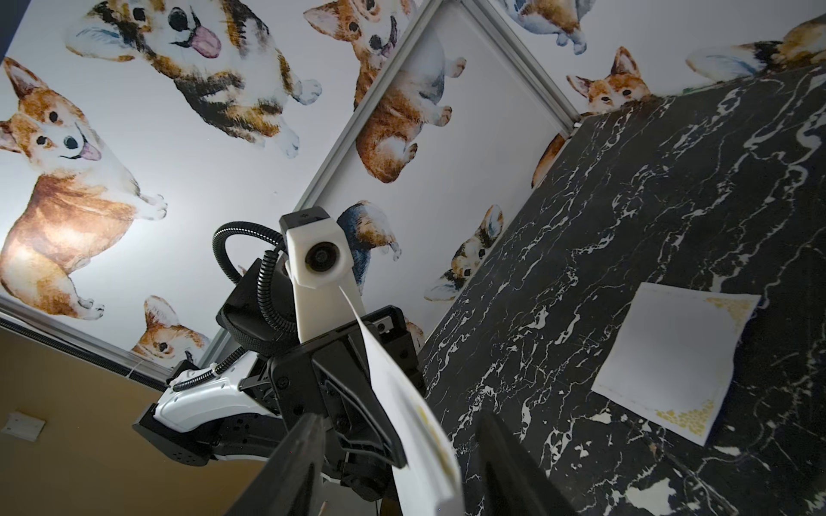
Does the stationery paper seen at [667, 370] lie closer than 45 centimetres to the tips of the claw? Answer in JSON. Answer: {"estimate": true}
